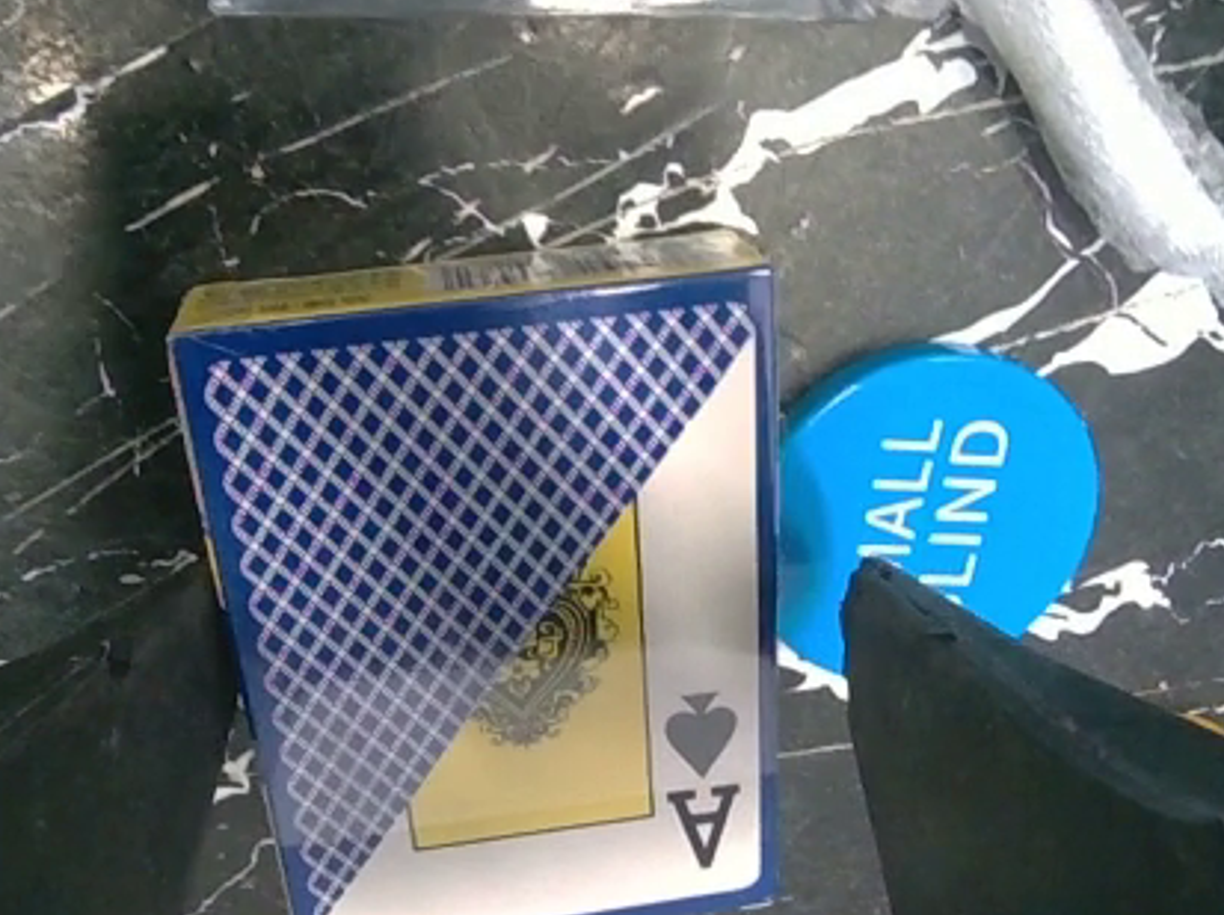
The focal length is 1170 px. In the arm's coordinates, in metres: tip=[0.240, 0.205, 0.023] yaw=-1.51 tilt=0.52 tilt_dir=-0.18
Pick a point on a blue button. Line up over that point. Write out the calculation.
Blue button: pixel (940, 463)
Spot straight below the gripper: (538, 586)
Offset right in the picture ≈ 0.054 m
Offset up in the picture ≈ 0.013 m
Picture right, in the arm's axes = (cos(yaw), sin(yaw)) = (cos(-1.51), sin(-1.51)) = (0.061, -0.998)
Picture up, in the arm's axes = (-sin(yaw), cos(yaw)) = (0.998, 0.061)
Move = offset right × picture right + offset up × picture up = 0.054 × (0.061, -0.998) + 0.013 × (0.998, 0.061) = (0.016, -0.053) m
Goal = tip + move = (0.240, 0.205) + (0.016, -0.053) = (0.256, 0.152) m
Distance to move = √(0.016² + (-0.053)²) = 0.055 m
Already lined up (within 0.02 m)? 0.055 ≥ 0.02, so no
